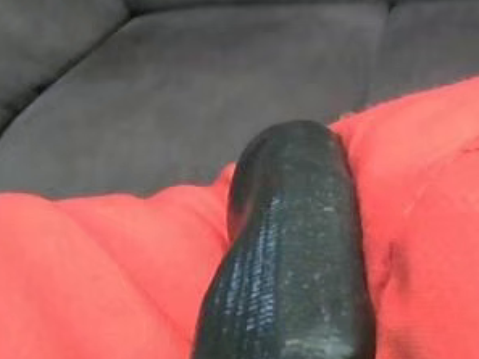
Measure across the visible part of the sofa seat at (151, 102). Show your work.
True size ≈ 48.0 cm
Edge pixels: (15, 121), (369, 74)
Size in the image = √((369 - 15)² + (121 - 74)²) = 357 px
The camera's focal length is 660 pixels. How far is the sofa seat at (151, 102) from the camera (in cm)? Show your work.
Depth = focal length × true size / size in the image = 660 × 48.0 / 357 = 88.7 cm
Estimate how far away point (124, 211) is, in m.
0.106
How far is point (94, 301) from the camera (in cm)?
8.5
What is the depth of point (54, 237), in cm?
9.4
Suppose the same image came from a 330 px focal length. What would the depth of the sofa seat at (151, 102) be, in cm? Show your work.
Depth = focal length × true size / size in the image = 330 × 48.0 / 357 = 44.4 cm
